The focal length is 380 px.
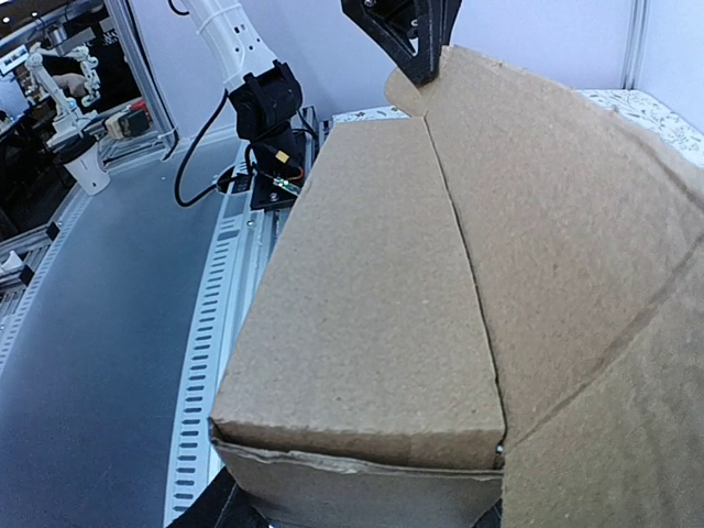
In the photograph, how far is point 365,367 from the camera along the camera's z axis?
6.1 centimetres

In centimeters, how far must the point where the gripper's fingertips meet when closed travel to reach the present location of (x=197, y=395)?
25.9

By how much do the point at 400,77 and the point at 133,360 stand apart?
36.0 cm

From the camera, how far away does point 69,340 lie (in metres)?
0.368

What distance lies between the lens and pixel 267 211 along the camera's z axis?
46.9 cm

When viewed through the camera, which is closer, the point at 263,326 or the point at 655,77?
the point at 263,326

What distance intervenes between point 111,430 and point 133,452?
0.040m

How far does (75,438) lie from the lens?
0.277m

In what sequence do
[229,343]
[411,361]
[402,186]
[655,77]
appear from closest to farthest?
[411,361] → [402,186] → [229,343] → [655,77]

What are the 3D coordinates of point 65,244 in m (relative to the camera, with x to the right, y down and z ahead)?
(-0.504, -0.029, 0.522)

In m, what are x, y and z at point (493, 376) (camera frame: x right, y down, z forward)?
(0.023, 0.019, 0.057)

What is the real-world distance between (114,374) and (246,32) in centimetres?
41.9

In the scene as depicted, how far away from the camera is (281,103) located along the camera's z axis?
0.428 metres

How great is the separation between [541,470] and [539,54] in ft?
2.667

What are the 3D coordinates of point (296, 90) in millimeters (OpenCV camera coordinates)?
(-72, -216, 439)

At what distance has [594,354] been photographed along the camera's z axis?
3.8 cm

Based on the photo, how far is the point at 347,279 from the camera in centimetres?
8.0

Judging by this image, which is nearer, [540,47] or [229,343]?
[229,343]

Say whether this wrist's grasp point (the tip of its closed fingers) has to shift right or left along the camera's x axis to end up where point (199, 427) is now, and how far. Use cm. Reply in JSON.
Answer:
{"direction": "left", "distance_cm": 13.2}

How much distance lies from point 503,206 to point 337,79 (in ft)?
2.168

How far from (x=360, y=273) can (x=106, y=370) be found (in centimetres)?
38.4

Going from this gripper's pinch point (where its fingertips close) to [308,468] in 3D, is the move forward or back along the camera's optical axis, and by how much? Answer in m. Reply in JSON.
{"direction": "back", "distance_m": 0.041}

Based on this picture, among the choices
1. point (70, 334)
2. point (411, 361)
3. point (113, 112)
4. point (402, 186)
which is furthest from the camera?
point (113, 112)

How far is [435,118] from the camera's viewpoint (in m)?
0.150

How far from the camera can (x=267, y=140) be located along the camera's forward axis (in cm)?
45.9

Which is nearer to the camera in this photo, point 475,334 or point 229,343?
point 475,334

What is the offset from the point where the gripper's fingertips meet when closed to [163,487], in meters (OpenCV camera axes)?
(-0.158, 0.133, 0.149)
